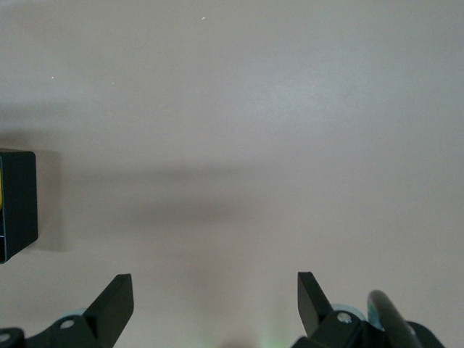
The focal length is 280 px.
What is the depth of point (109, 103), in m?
0.621
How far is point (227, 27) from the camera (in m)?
0.576
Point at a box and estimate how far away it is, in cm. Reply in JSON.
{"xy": [16, 203], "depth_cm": 59.0}
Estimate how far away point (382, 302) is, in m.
0.178
